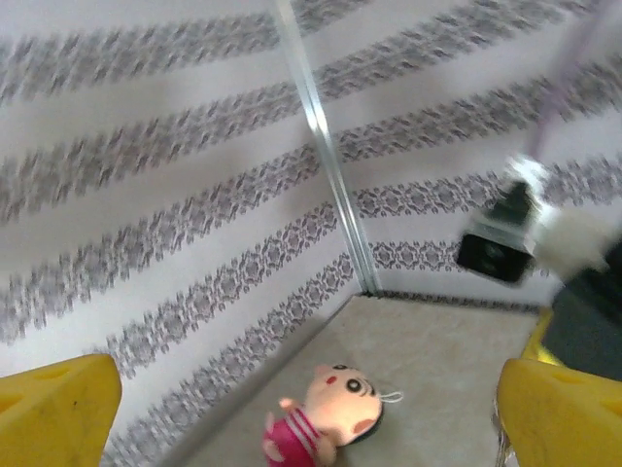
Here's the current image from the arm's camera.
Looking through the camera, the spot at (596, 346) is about 159 millimeters away.
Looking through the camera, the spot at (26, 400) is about 68 millimeters away.
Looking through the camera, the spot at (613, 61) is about 496 millimeters away.
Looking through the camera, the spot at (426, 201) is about 771 millimeters away.
